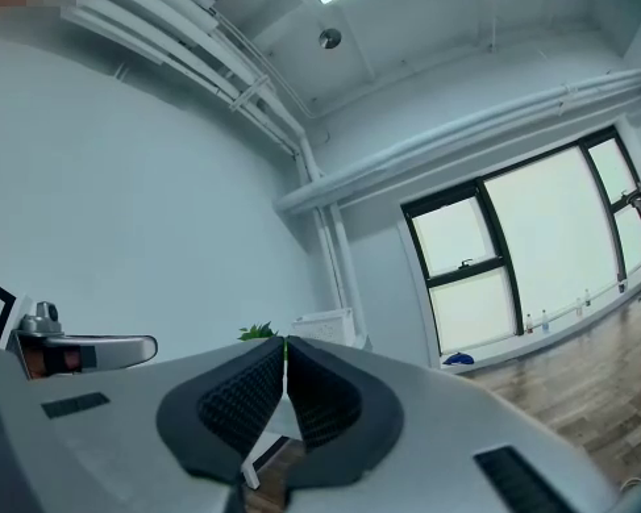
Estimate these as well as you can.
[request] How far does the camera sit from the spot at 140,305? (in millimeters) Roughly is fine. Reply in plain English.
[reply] It's roughly 695 millimetres from the lens.
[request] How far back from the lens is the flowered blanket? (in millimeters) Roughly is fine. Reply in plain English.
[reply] I don't see any flowered blanket in this image.
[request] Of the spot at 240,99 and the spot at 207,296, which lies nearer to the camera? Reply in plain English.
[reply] Should be the spot at 207,296.
